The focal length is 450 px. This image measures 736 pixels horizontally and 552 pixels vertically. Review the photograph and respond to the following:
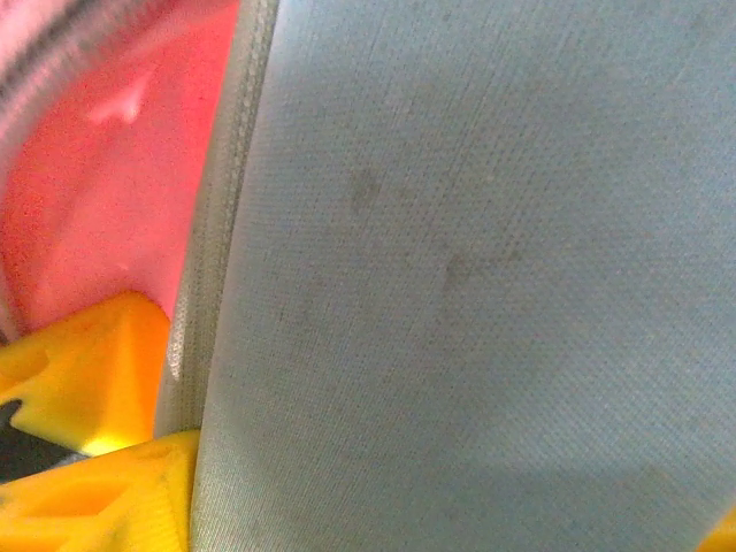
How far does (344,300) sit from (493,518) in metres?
0.04

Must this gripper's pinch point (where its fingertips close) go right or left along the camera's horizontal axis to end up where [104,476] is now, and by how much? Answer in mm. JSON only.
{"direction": "left", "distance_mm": 43}

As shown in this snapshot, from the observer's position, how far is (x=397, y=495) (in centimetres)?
6.3

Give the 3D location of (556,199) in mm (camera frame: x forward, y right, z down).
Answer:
(54, 23, -10)

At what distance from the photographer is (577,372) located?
0.188ft

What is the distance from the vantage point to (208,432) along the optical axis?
73mm

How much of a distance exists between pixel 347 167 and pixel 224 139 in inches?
0.87

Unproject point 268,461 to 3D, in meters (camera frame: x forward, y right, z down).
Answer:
(0.068, -0.015, 0.028)

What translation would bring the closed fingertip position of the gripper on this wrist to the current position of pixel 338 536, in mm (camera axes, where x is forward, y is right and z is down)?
(-28, -5, 1)

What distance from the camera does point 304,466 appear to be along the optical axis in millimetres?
66

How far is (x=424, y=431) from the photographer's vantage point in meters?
0.06

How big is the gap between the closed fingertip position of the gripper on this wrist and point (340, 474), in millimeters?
30

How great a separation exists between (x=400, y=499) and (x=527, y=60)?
0.194ft

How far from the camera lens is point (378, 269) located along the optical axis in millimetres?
61

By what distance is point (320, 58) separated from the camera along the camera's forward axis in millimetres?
61

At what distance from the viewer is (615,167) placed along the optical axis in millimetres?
54

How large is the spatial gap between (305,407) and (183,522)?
0.03m

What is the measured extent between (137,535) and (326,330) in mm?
38

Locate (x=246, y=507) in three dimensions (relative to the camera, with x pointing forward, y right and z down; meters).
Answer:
(0.069, -0.019, 0.035)

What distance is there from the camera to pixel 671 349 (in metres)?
0.06

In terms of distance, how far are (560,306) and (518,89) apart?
2.7 centimetres
